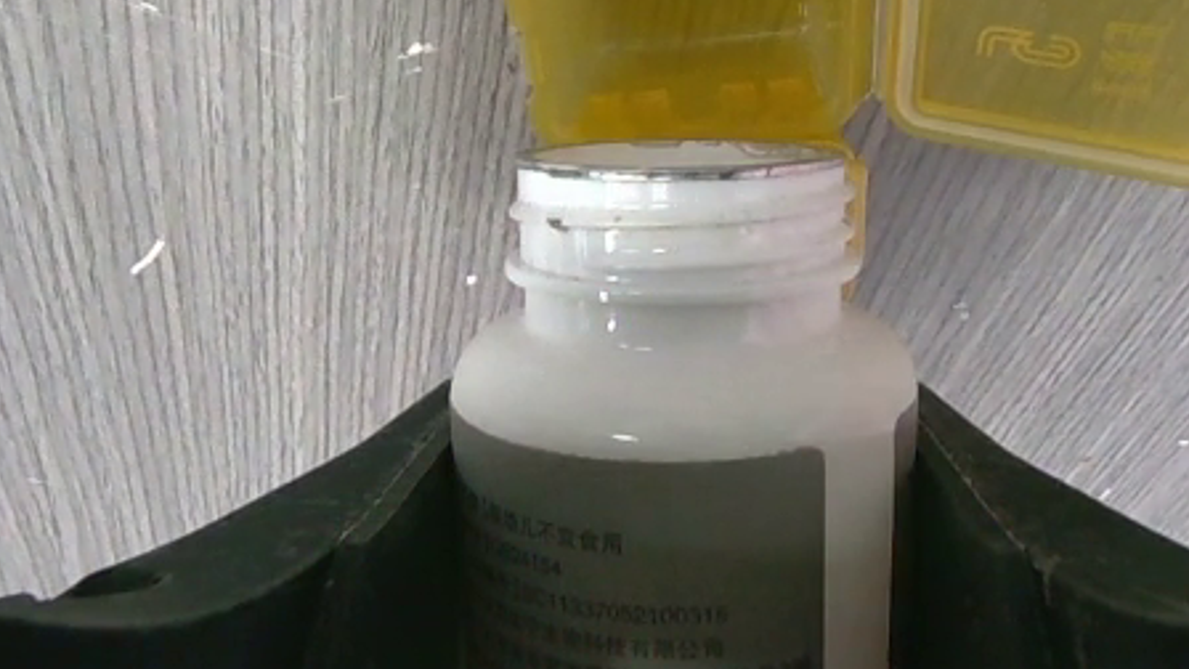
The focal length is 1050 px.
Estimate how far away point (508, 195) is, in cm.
16.1
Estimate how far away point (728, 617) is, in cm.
9.4
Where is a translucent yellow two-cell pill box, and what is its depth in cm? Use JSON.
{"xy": [691, 6], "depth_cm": 12.5}
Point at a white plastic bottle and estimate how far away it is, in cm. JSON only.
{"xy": [683, 431], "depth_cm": 9.2}
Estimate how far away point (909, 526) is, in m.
0.113
